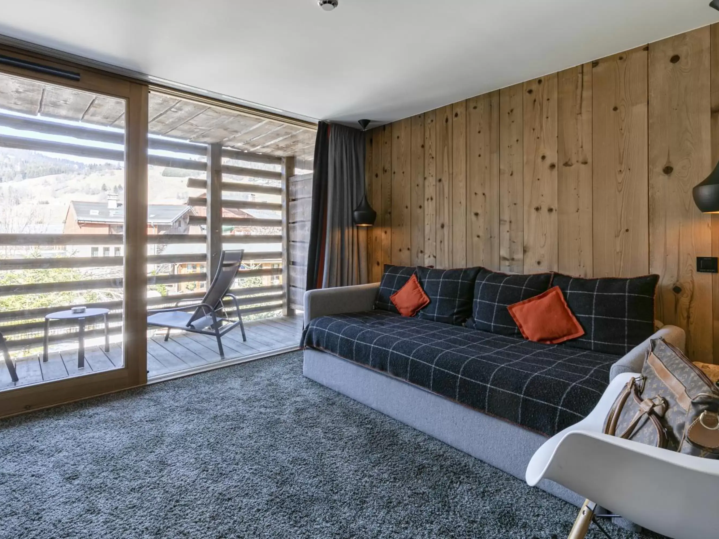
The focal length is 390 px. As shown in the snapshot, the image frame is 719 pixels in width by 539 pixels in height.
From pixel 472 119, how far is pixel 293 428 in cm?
276

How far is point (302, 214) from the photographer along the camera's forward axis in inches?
189

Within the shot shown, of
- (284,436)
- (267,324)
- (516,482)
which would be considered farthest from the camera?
(267,324)

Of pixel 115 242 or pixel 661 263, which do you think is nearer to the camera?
pixel 661 263

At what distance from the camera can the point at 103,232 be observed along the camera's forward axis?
279 centimetres

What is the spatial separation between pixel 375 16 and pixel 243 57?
0.95 meters

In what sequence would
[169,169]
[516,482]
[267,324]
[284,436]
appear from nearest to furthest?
[516,482], [284,436], [169,169], [267,324]

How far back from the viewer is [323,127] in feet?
12.9

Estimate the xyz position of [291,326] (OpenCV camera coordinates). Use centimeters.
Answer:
(-85, 72, 486)

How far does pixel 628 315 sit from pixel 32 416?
3.62 metres

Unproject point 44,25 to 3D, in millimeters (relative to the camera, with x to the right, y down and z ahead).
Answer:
(-1762, -1368, 2126)

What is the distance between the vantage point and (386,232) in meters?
4.11

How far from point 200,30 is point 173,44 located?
264 millimetres

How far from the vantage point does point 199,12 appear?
2.05 m

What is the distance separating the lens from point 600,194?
2.63 metres

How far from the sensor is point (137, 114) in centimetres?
282

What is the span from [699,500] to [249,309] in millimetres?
4657

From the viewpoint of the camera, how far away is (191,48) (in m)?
2.41

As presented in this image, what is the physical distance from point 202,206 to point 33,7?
2623 mm

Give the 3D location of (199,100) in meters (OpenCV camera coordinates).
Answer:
(-1.33, -1.40, 3.19)

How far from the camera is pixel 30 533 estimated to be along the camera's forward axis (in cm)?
143

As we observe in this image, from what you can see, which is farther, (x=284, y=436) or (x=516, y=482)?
(x=284, y=436)

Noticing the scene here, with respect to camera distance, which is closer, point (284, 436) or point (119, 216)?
point (284, 436)
